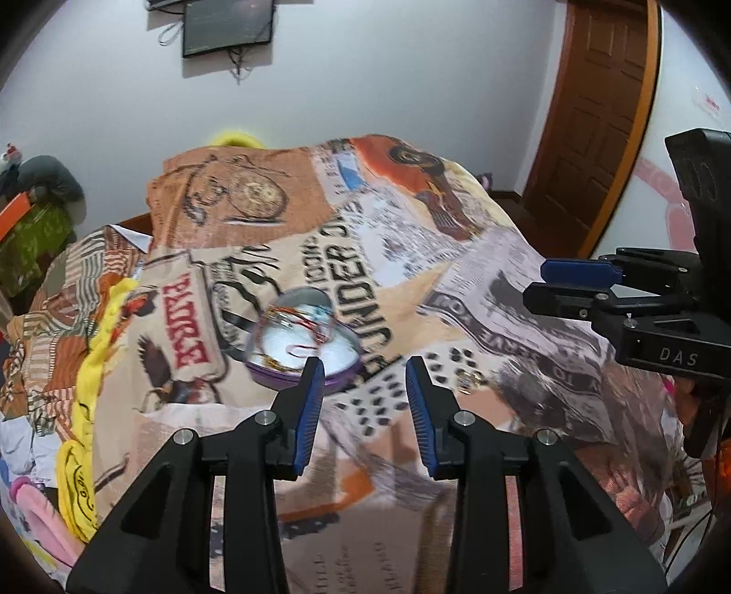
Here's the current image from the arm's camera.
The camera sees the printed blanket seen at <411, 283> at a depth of 32 cm.
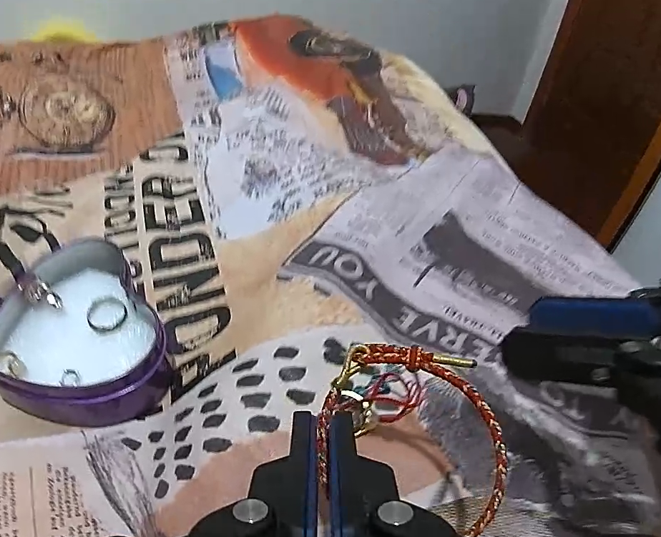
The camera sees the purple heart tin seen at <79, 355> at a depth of 19 cm.
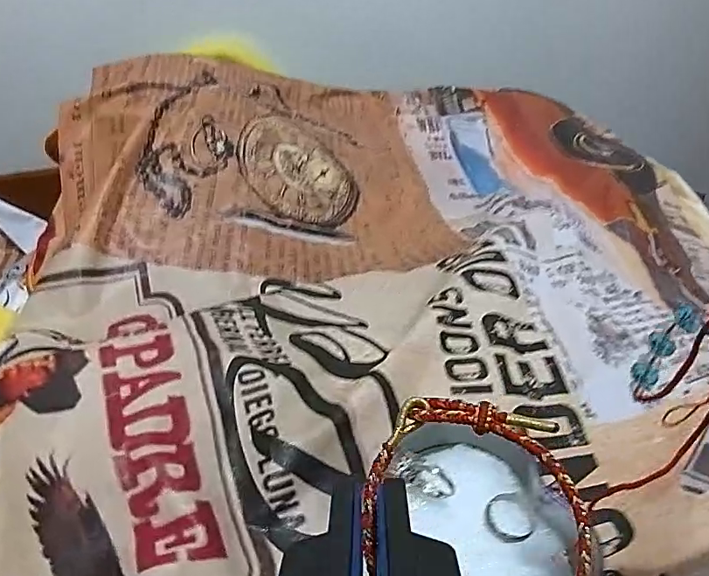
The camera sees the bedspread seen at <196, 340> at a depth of 26 cm.
